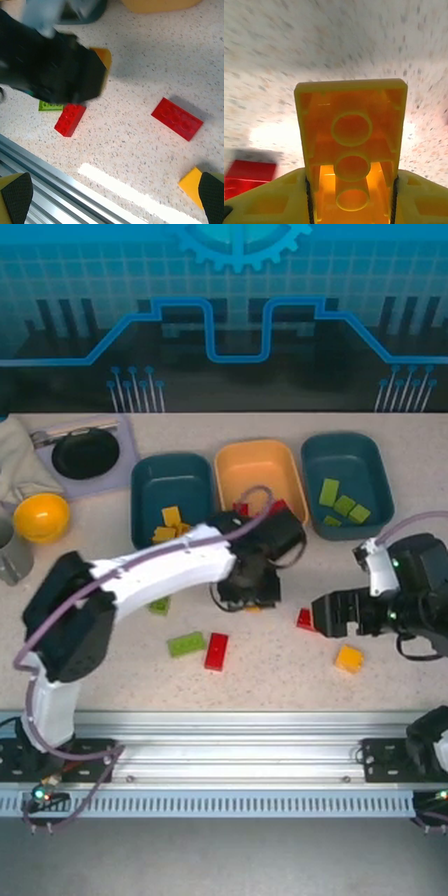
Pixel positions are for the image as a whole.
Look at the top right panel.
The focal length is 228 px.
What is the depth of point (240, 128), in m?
0.153
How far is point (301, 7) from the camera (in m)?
0.131
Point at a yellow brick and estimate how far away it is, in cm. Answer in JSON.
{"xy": [350, 136], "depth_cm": 7.3}
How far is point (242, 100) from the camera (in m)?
0.146
